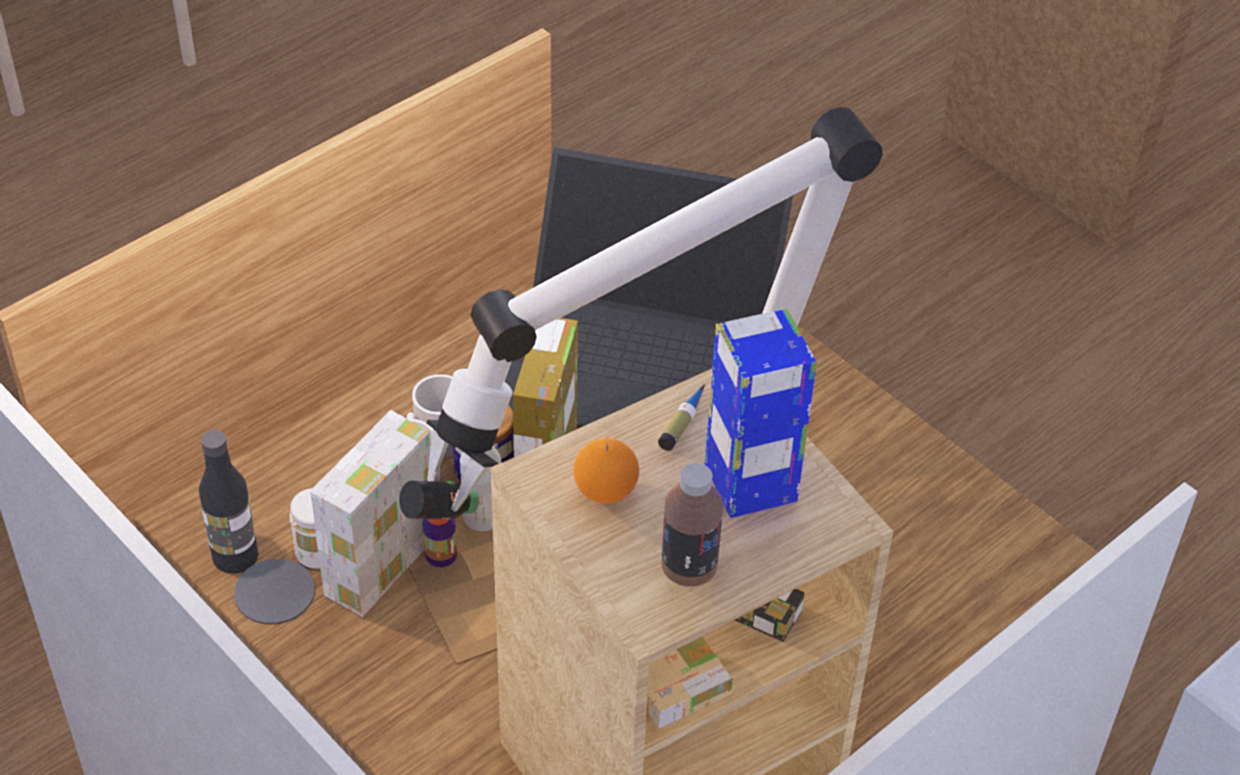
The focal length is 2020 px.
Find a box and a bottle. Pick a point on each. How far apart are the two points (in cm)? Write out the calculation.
Box: at (759, 412), depth ~ 193.4 cm
Bottle: at (692, 528), depth ~ 191.8 cm
Difference across the image ~ 12.8 cm
Depth difference = 193.4 - 191.8 = 1.6 cm
Total distance = sqrt(difference across the image**2 + depth difference**2) = sqrt(12.8**2 + 1.6**2) = 12.9 cm
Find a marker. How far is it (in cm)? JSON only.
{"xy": [680, 421], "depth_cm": 210.8}
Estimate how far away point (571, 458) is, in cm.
209.3
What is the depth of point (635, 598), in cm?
197.3
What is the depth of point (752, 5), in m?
4.579
